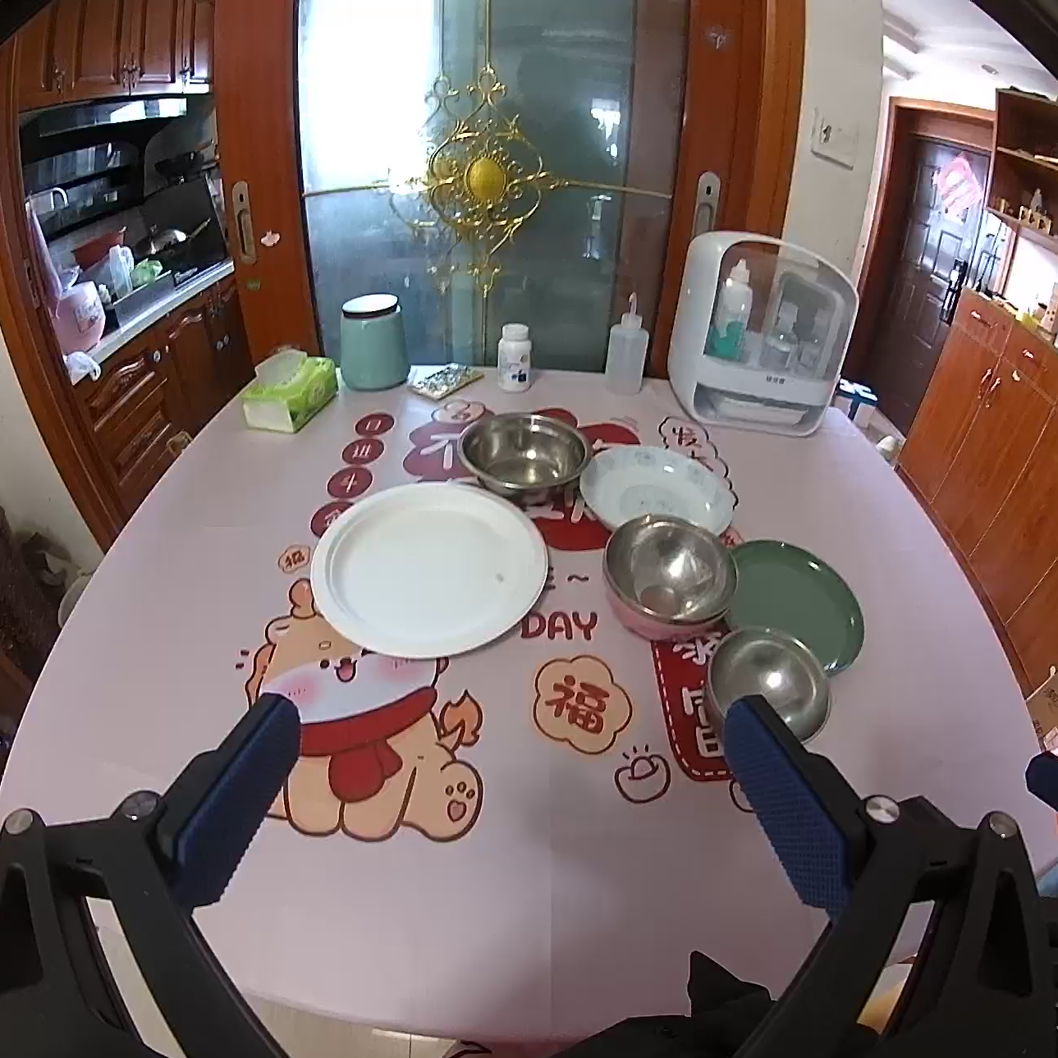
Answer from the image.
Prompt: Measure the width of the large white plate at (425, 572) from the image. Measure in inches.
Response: about 9.0 inches

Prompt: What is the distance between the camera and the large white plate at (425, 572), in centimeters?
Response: about 49.3 centimeters

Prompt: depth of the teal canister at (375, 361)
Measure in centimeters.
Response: about 73.2 centimeters

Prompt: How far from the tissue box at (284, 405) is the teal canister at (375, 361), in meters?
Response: about 0.168 meters

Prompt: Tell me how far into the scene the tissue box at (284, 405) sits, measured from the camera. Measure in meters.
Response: about 0.644 meters

